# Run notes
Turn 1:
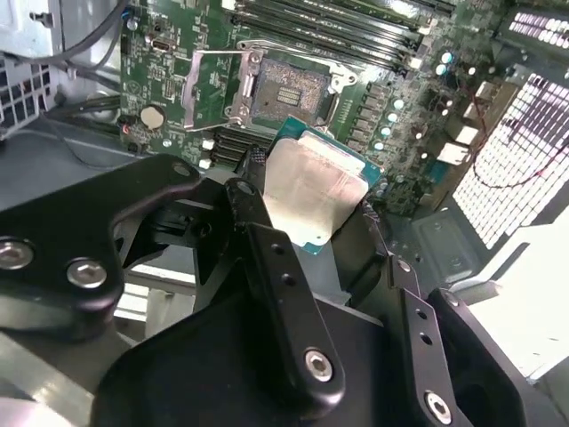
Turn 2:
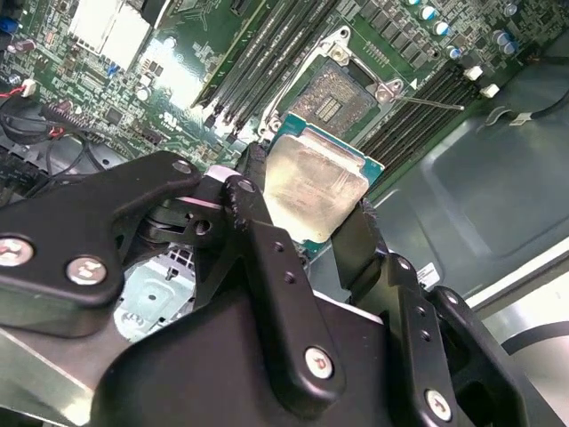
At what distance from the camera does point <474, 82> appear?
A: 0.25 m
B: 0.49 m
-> A
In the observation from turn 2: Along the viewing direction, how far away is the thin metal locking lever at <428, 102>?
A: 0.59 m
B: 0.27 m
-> B
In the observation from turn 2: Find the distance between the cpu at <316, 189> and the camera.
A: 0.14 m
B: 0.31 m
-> A
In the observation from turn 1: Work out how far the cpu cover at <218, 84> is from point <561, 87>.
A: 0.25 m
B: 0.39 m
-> A
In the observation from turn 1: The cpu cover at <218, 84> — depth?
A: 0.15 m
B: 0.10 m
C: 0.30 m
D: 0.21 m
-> C
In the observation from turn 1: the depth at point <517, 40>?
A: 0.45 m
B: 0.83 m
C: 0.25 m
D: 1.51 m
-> C
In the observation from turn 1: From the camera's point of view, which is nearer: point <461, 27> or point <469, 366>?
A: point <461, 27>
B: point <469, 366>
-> B
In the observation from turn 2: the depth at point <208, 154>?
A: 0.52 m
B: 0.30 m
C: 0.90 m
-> B
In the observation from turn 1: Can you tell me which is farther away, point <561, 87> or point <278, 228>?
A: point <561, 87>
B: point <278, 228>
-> A
